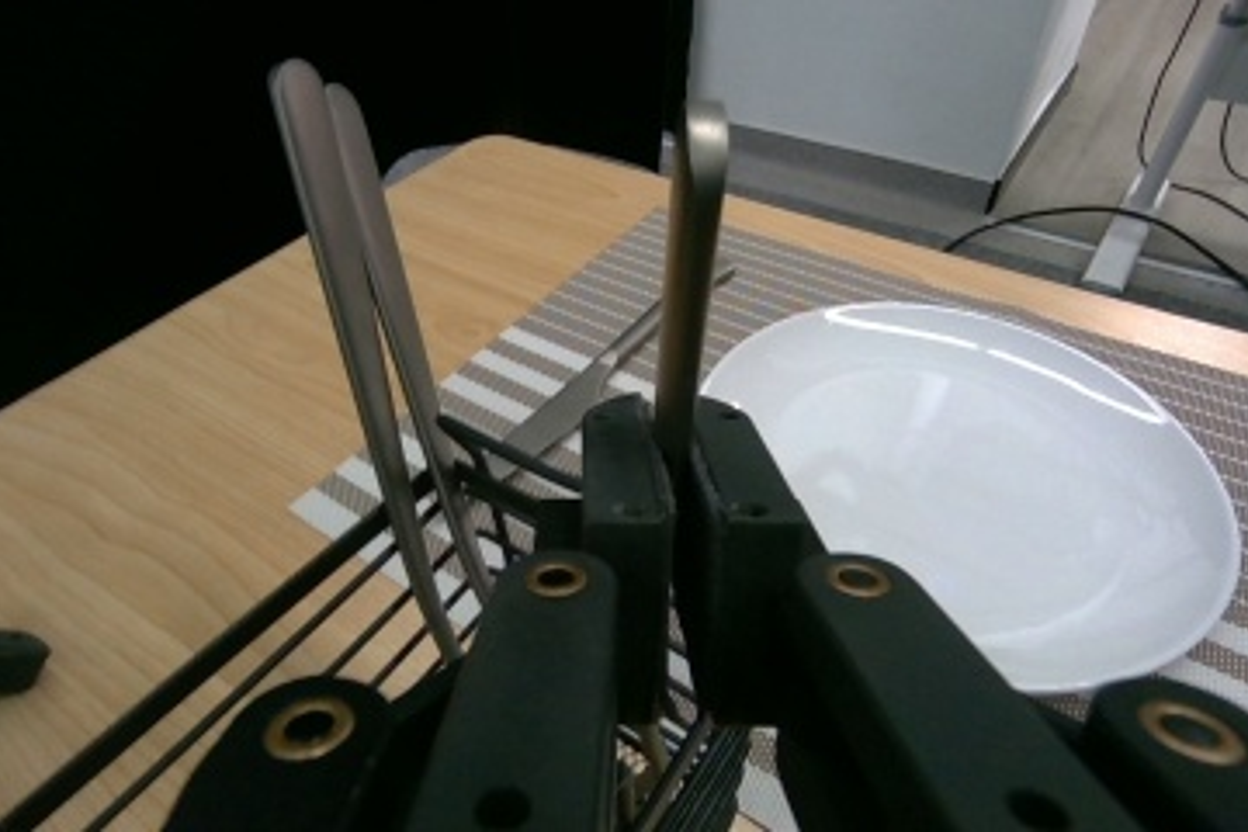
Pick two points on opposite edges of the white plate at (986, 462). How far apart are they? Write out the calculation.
Real size ≈ 19.9 cm
Edge pixels: (784, 320), (1205, 632)
Size in pixels = √((1205 − 784)² + (632 − 320)²) = 524 px
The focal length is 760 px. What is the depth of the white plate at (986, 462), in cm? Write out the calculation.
Distance from the camera = focal length × real size ÷ size in pixels = 760 × 19.9 ÷ 524 = 28.9 cm
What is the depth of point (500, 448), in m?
0.132
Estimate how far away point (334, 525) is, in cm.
31.4
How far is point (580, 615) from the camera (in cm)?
6.6
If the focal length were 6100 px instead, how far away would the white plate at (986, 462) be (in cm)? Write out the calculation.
Distance from the camera = focal length × real size ÷ size in pixels = 6100 × 19.9 ÷ 524 = 231.7 cm
